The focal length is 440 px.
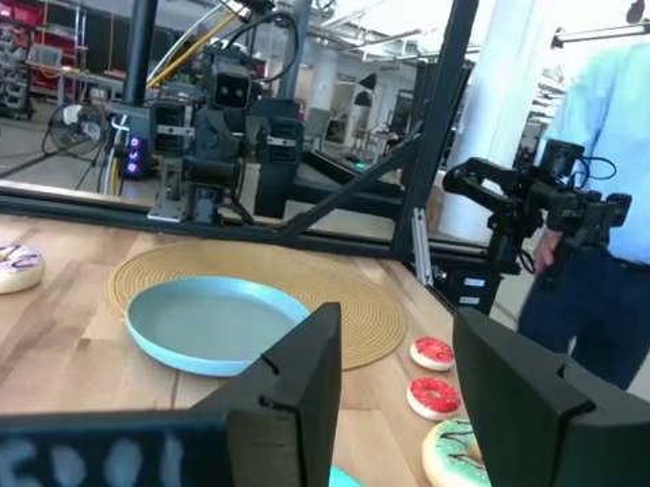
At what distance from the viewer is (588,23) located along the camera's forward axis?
3132mm

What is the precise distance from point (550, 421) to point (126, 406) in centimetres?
28.9

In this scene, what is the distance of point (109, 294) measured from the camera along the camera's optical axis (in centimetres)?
39.5

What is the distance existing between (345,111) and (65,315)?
312.4 centimetres

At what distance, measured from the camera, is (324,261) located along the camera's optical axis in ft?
1.813

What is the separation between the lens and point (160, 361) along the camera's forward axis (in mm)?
333

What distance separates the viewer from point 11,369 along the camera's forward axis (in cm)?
30.1

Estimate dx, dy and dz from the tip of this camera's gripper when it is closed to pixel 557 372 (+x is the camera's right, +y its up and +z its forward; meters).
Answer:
(0.018, -0.001, -0.040)

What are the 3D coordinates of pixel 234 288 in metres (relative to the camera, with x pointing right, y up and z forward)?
(-0.084, -0.043, 0.424)

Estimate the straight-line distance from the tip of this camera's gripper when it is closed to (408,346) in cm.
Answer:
32.2

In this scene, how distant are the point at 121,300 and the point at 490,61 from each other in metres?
2.329

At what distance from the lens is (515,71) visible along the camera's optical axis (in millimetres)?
2199

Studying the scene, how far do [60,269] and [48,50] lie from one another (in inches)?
147.98

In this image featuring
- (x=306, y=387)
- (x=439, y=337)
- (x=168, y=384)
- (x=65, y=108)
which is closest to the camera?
(x=306, y=387)

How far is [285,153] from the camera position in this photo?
1.756ft

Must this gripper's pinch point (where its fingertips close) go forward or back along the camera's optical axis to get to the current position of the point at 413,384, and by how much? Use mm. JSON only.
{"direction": "forward", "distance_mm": 241}

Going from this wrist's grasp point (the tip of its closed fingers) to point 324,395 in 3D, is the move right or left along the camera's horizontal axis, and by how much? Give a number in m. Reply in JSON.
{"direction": "left", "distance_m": 0.020}

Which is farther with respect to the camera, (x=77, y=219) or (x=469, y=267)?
(x=469, y=267)

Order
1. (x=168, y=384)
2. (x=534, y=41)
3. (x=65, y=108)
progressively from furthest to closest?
(x=65, y=108), (x=534, y=41), (x=168, y=384)

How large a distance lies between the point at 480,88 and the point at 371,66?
1.176 m

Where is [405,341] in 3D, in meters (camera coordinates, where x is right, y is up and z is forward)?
(0.080, -0.096, 0.423)

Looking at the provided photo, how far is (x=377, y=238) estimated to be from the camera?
662 millimetres

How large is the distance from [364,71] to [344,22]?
0.412m

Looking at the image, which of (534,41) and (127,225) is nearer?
(127,225)

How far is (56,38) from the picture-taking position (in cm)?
341.1

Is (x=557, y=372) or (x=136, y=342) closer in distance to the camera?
(x=557, y=372)

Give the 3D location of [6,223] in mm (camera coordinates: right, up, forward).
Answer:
(-323, 20, 474)
